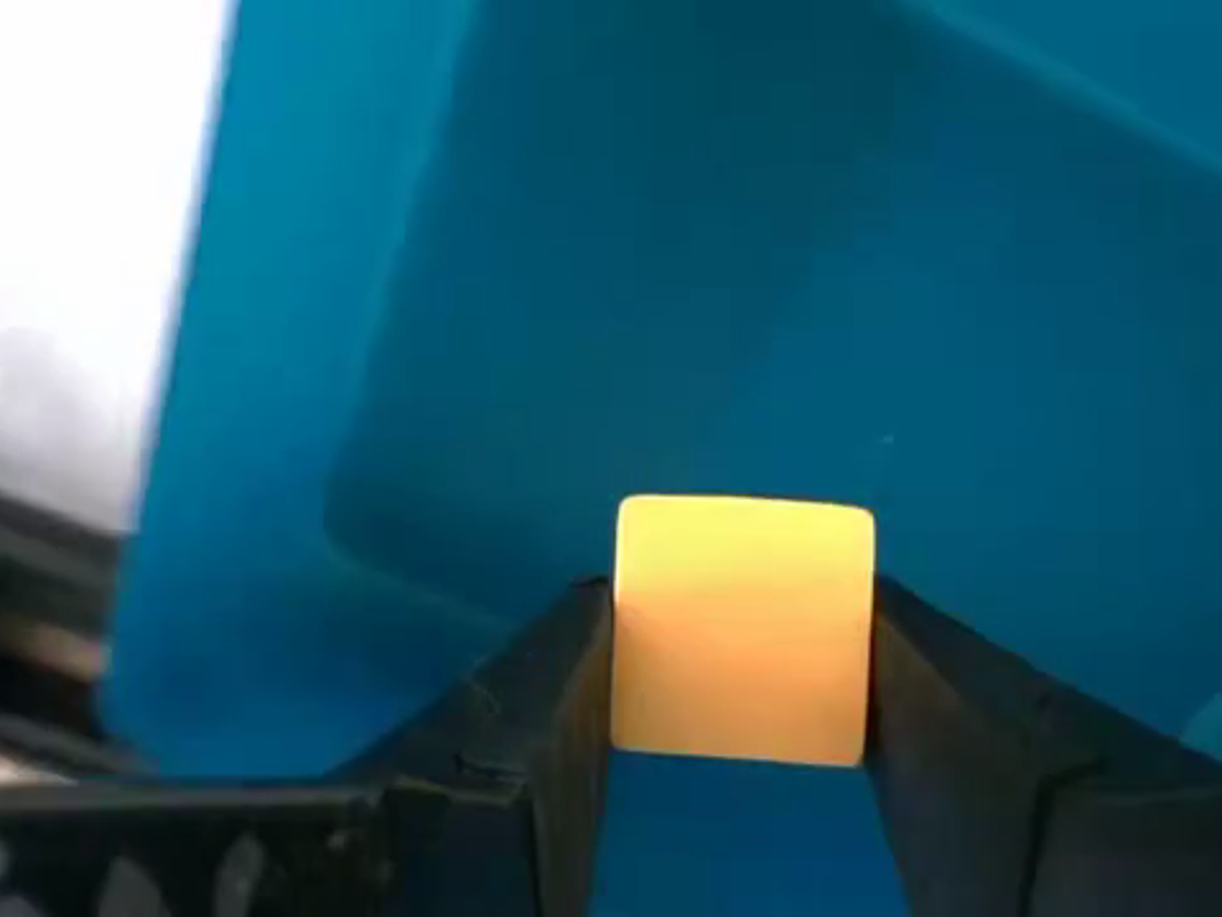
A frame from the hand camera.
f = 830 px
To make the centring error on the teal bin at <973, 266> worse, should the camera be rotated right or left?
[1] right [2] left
2
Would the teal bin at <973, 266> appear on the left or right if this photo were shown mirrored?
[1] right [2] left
2
